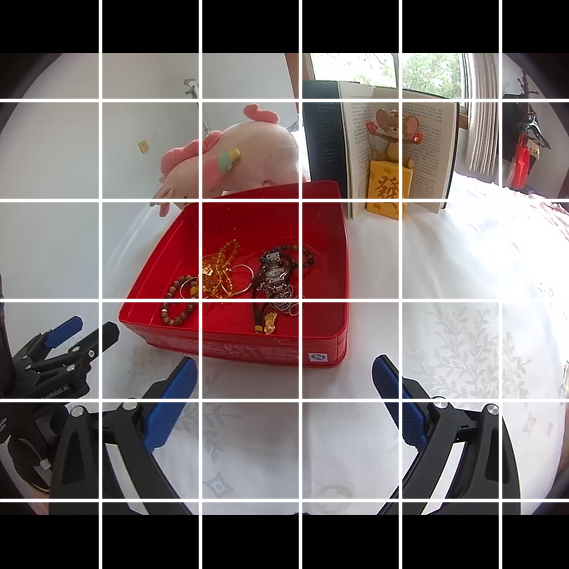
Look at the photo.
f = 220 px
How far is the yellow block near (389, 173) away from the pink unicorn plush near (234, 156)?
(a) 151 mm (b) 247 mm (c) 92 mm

b

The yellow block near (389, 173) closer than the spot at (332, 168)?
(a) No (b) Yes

b

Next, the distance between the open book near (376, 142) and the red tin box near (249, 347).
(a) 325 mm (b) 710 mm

a

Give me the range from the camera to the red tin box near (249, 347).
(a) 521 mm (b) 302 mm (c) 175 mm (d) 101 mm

c

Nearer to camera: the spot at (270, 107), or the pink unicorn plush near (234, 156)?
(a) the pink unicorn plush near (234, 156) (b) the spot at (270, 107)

a

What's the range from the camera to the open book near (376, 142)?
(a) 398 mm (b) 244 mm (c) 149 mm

b

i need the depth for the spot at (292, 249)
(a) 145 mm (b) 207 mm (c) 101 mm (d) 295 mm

d

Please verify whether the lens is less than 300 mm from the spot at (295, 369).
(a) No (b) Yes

b

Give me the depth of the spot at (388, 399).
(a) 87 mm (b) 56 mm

a

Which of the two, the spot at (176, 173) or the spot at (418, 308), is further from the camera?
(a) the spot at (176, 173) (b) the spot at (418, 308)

a

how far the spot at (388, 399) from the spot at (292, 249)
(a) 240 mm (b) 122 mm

a

